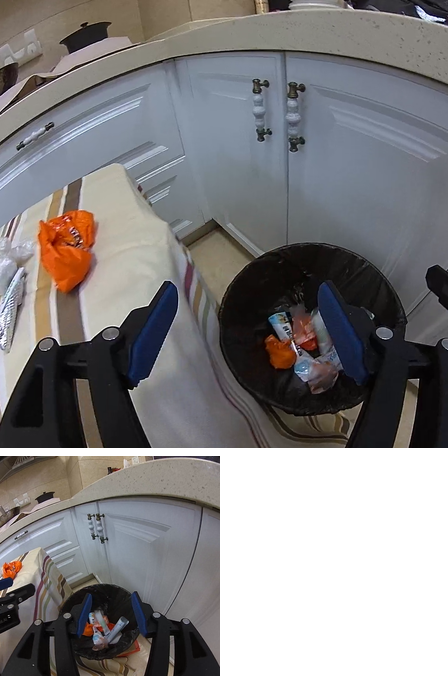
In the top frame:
<question>the spot at pixel (x=253, y=236) further from lens than the striped counter seen at (x=111, y=191)
Reply YES or NO.</question>
<answer>YES.</answer>
<question>Camera-to-bin seen at (x=385, y=296) range (mm)? No need to be exact.</question>
<answer>Looks like 302 mm.</answer>
<question>Measure the straight-line distance from the orange bag seen at (x=66, y=249) to the bin seen at (x=385, y=296). [mm] No need to be exact.</question>
<answer>About 415 mm, straight-line.</answer>
